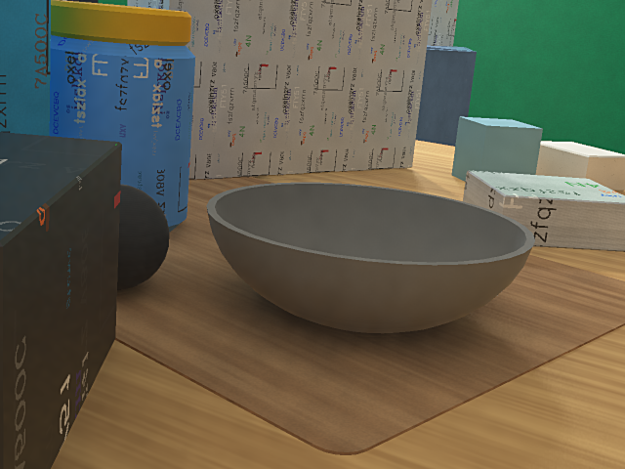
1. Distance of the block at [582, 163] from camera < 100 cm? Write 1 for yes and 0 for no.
1
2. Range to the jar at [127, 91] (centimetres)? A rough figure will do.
37 cm
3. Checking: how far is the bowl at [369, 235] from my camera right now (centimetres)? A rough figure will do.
37 cm
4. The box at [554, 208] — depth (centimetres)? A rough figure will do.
45 cm
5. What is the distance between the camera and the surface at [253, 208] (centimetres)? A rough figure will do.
35 cm
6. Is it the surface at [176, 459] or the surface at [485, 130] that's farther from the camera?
the surface at [485, 130]
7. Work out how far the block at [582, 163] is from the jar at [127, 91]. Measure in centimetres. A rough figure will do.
38 cm
